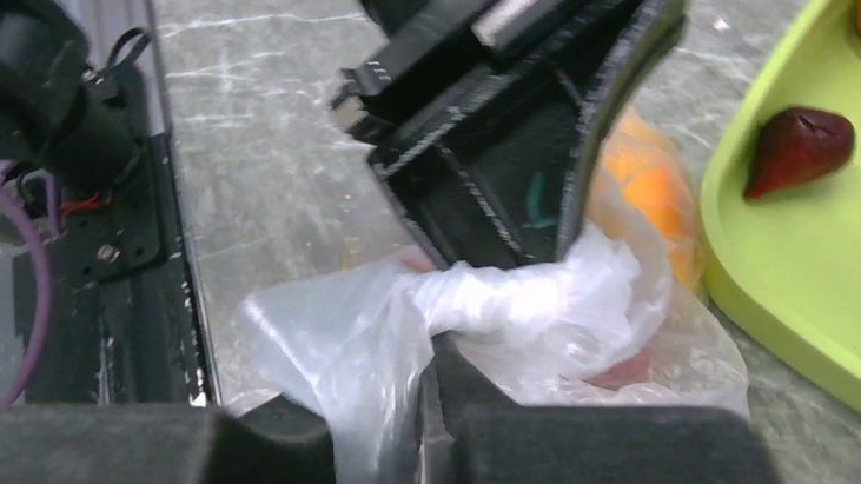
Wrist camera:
Q: Turning the camera which way, left or right, would succeed in moving the red fruit seen at <805, 150> toward the centre of the frame?
A: Right
Q: In photo terms, if a rope tied to the red fruit seen at <805, 150> is pulled rightwards, does the red fruit seen at <805, 150> move away from the centre or toward the centre?
A: Away from the centre
